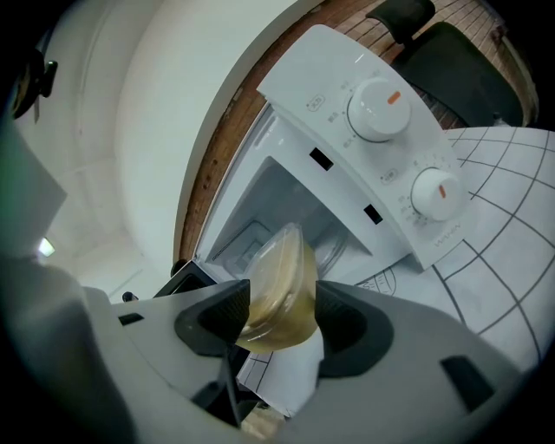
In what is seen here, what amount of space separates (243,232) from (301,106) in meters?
0.385

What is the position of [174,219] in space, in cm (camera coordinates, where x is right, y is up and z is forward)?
(-79.1, 0.2, 82.5)

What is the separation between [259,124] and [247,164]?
4.5cm

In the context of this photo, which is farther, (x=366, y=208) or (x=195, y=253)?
(x=195, y=253)

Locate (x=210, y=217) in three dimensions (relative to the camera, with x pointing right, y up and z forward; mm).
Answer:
(-114, 5, 198)

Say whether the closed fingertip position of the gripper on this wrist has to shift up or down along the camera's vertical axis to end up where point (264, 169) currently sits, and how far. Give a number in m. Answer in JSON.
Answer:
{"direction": "up", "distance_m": 0.111}

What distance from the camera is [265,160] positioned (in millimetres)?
134

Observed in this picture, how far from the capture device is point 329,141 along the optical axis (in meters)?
0.082

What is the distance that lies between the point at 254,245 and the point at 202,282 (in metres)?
0.216

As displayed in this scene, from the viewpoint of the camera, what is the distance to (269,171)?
0.153 metres

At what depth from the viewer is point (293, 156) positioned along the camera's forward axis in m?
0.123

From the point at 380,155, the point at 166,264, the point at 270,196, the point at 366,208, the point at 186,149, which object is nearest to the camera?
the point at 380,155

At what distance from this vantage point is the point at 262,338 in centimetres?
9.0

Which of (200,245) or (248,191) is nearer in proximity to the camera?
(248,191)

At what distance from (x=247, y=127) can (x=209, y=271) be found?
24.27 inches

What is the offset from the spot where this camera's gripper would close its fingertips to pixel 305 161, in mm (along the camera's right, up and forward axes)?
(32, 111, 15)

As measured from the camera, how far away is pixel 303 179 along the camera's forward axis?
131 mm

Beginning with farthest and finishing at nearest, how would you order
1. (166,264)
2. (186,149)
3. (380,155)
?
(166,264) → (186,149) → (380,155)

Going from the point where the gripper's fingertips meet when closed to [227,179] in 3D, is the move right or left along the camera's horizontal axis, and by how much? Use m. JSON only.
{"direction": "left", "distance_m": 0.060}

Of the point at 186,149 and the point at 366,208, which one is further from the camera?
the point at 186,149

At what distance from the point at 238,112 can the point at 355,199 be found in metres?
0.686

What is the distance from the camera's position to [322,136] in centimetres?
8.2

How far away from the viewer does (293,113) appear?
0.261 ft

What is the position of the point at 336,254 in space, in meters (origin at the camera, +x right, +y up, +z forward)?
(0.094, -0.057, 0.202)

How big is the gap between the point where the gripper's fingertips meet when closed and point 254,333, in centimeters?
5.1

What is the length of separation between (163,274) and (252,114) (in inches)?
112.37

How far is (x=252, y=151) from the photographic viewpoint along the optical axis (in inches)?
5.19
